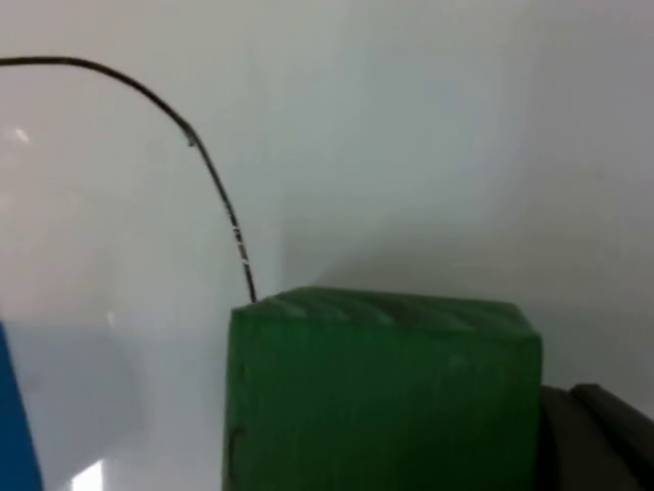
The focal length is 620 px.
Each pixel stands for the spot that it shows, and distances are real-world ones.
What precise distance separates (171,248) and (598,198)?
0.101 m

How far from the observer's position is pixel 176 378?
158 millimetres

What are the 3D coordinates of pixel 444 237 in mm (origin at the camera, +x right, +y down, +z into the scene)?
(27, -6, 143)

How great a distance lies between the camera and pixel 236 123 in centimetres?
15.2

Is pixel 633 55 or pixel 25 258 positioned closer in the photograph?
pixel 633 55

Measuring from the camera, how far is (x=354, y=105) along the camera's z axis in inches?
5.74

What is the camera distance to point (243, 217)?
0.502 feet

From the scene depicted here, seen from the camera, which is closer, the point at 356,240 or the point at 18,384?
the point at 356,240

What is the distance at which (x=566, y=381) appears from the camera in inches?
5.46

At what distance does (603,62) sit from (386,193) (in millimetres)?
53

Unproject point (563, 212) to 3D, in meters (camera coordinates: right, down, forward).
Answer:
(0.052, -0.011, 0.137)

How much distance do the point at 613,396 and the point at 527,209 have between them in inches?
1.76

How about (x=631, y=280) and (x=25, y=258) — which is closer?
(x=631, y=280)

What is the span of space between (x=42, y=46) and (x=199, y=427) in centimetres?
10.6

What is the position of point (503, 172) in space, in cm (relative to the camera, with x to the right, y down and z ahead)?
(4.0, -2.0, 14.0)

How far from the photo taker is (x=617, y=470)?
0.287 feet

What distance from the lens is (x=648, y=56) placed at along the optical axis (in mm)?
132

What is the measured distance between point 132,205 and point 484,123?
0.088m

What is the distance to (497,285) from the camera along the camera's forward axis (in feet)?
0.462

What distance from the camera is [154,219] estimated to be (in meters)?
0.158
